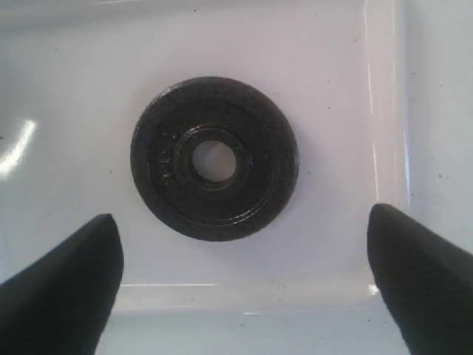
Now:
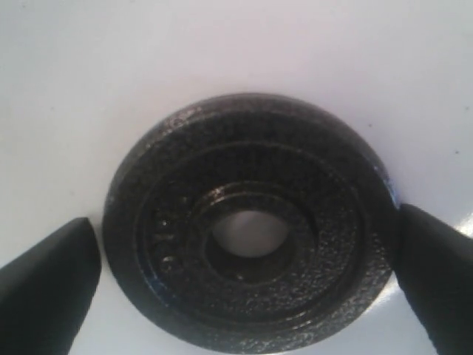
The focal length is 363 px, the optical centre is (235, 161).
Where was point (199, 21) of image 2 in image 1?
[183, 60]
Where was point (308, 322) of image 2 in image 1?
[247, 221]
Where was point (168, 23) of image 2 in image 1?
[167, 62]
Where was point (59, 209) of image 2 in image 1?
[107, 168]
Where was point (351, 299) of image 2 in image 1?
[270, 205]
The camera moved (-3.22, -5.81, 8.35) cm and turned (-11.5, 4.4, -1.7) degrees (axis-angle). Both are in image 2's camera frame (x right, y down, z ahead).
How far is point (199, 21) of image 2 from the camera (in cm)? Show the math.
Same point in image 1: (183, 60)
Lens distortion: small
Without the rotation = (183, 60) rotated by (11.5, -4.4, 1.7) degrees = (153, -29)
Parallax in y = -29 − 21 = -50 px
Pixels from centre = -29 − 161 = -190 px
Depth = (focal length × move down − pixels from centre × move ahead) / parallax = (363 × (-5.81) − (-190) × 8.35) / (-50) = (-2109.03 − (-1586.5)) / (-50) = -522.53 / (-50) = 10.5 cm
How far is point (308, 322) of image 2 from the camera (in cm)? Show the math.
Same point in image 1: (247, 221)
Lens distortion: small
Without the rotation = (247, 221) rotated by (11.5, -4.4, 1.7) degrees = (218, 147)
Parallax in y = 147 − 322 = -175 px
Pixels from centre = 147 − 161 = -14 px
Depth = (focal length × move down − pixels from centre × move ahead) / parallax = (363 × (-5.81) − (-14) × 8.35) / (-175) = (-2109.03 − (-116.9)) / (-175) = -1992.13 / (-175) = 11.4 cm
